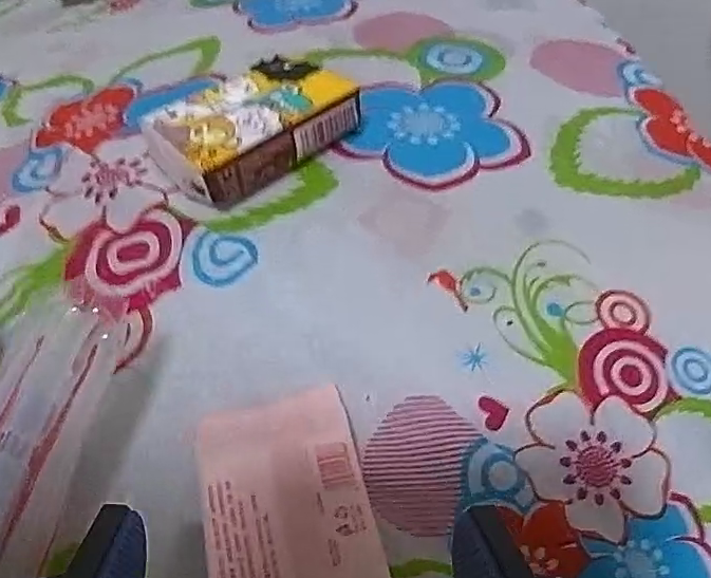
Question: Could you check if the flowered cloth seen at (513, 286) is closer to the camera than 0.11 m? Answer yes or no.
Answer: no

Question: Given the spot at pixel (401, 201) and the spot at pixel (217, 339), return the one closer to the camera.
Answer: the spot at pixel (217, 339)

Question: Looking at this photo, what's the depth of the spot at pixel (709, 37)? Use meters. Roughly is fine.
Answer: around 0.64 m

